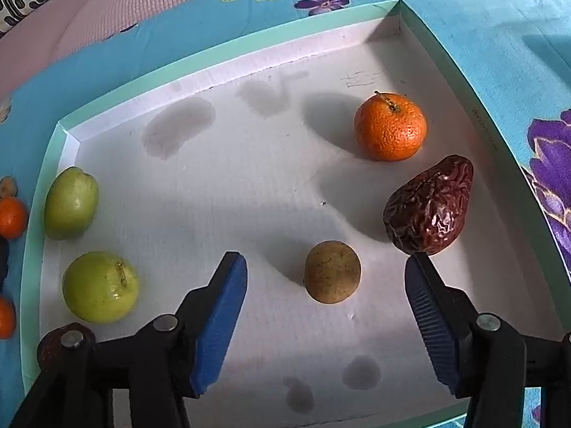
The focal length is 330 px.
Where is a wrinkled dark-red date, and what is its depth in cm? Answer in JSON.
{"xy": [427, 207], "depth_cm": 12.8}
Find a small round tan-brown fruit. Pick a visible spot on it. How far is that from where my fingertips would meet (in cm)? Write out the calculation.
Where the fingertips would meet: pixel (326, 265), depth ≈ 12.9 cm
Small round tan-brown fruit: pixel (332, 272), depth ≈ 12.9 cm
Ahead = object depth - fingertip depth = 12.9 - 12.9 = 0.0 cm
Right of the fingertips ≈ 0.3 cm
Down from the fingertips ≈ 0.3 cm
Total distance = √(ahead² + right² + down²) = √(0.0² + 0.3² + 0.3²) = 0.4 cm
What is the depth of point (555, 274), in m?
0.113
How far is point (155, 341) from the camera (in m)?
0.064
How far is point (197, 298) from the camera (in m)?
0.083
